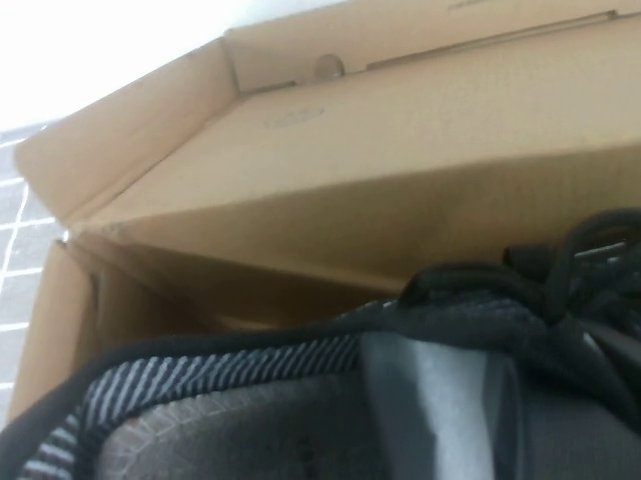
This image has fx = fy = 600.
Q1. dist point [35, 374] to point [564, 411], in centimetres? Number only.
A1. 20.3

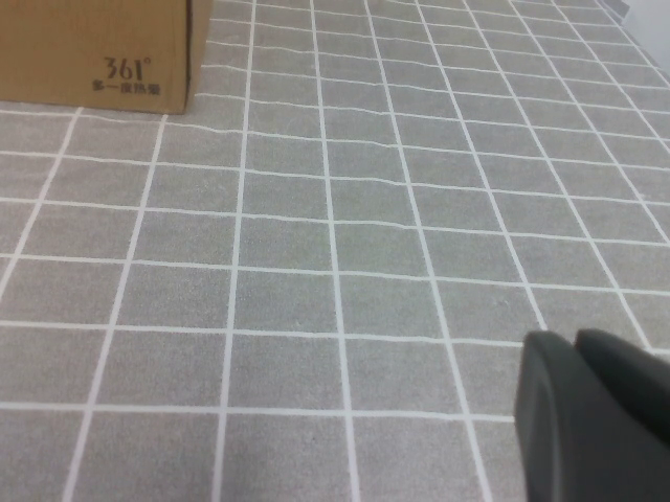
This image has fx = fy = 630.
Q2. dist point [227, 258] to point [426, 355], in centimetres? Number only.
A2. 12.4

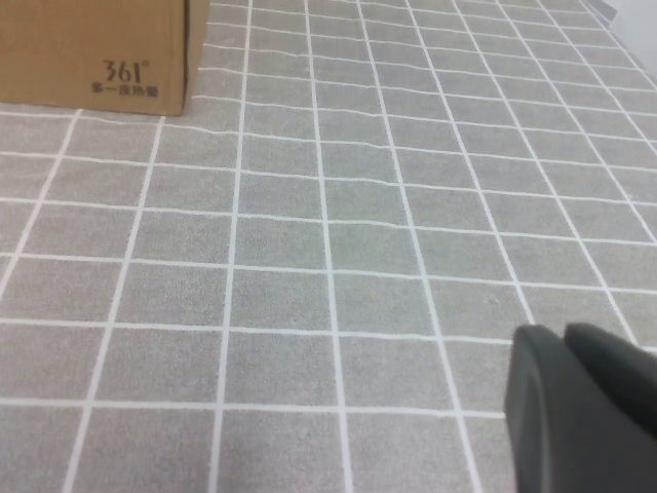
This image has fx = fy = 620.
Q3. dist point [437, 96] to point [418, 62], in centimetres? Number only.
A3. 6.6

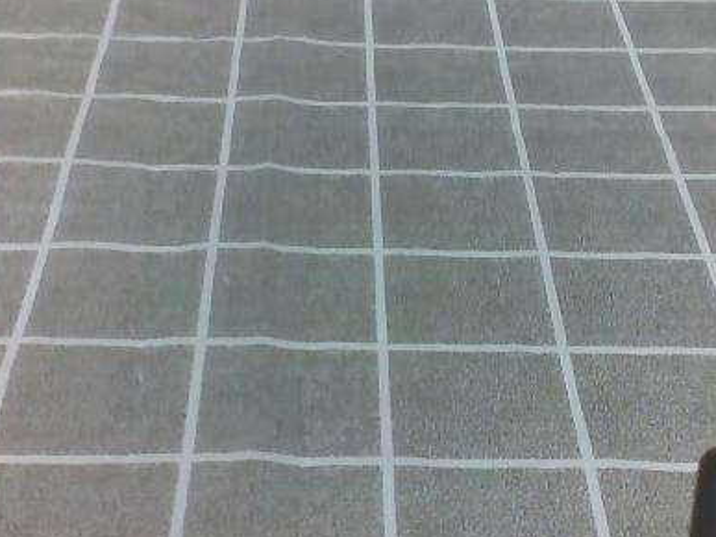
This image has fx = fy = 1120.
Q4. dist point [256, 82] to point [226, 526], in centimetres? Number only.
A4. 21.3

